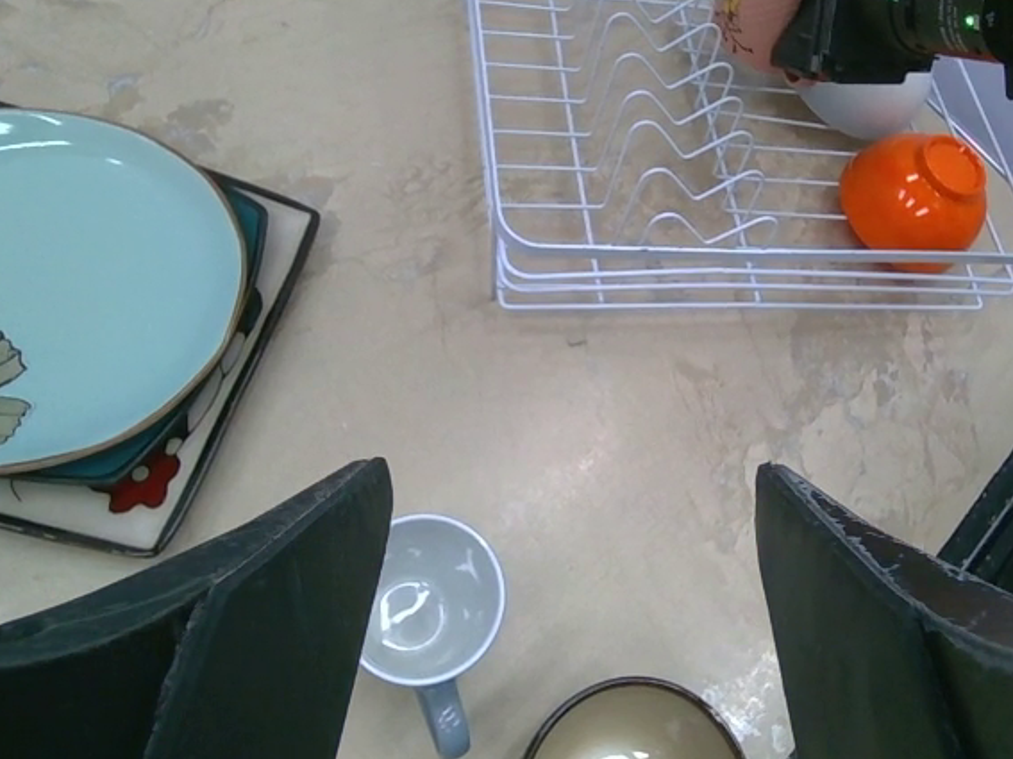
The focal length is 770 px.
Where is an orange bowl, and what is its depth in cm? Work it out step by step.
Position in the image: (917, 179)
Opposite edges: (840, 192), (985, 192)
Apparent span = 985 - 840 = 145 px
Real span ≈ 9.7 cm
Distance = focal length · real span / apparent span = 770 · 9.7 / 145 = 51.5 cm
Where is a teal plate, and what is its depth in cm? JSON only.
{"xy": [43, 245], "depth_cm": 38.6}
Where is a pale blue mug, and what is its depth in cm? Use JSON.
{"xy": [438, 604], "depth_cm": 35.3}
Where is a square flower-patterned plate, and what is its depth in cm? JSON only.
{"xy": [122, 518], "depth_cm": 36.0}
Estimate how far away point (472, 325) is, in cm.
47.4
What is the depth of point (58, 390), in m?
0.361
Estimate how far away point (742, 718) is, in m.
0.421
